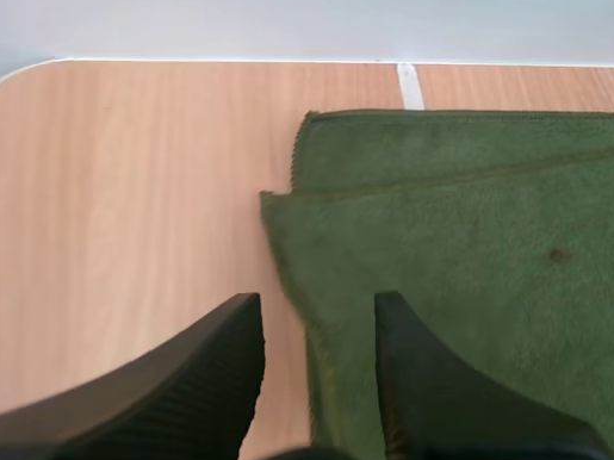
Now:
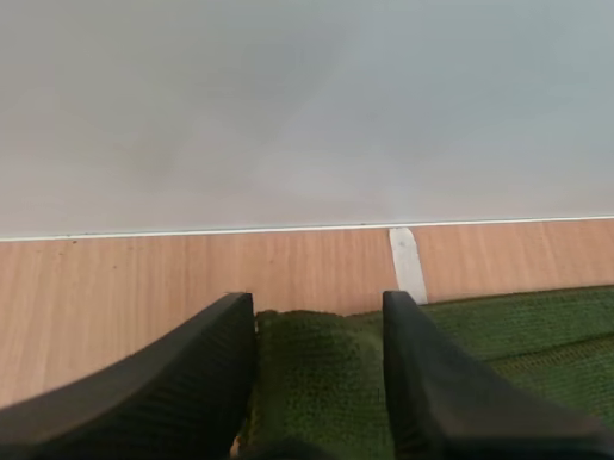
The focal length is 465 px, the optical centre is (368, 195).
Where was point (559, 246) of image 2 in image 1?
[533, 83]
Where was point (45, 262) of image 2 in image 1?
[161, 77]
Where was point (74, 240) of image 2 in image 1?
[178, 63]
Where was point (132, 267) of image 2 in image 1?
[217, 82]
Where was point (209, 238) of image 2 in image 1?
[267, 66]
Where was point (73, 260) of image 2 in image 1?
[178, 76]
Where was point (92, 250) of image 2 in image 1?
[190, 71]
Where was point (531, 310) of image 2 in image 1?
[505, 122]
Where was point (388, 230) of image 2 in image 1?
[396, 65]
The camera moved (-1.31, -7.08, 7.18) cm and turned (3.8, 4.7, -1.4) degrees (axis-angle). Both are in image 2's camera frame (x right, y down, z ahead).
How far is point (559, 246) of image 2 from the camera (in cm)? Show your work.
In image 1: (533, 83)
Lens distortion: small
With the camera's turn undone = (533, 83) rotated by (-3.8, -4.7, 1.4) degrees = (492, 121)
Parallax in y = 121 - 246 = -125 px
Pixels from centre = 121 - 195 = -74 px
Depth = (focal length * move down - pixels from centre * move ahead) / parallax = (465 * (-7.08) - (-74) * 7.18) / (-125) = (-3292.2 - (-531.32)) / (-125) = -2760.88 / (-125) = 22.1 cm
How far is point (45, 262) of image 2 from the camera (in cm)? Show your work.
In image 1: (161, 77)
Lens distortion: small
With the camera's turn undone = (161, 77) rotated by (-3.8, -4.7, 1.4) degrees = (120, 100)
Parallax in y = 100 - 262 = -162 px
Pixels from centre = 100 - 195 = -95 px
Depth = (focal length * move down - pixels from centre * move ahead) / parallax = (465 * (-7.08) - (-95) * 7.18) / (-162) = (-3292.2 - (-682.1)) / (-162) = -2610.1 / (-162) = 16.1 cm
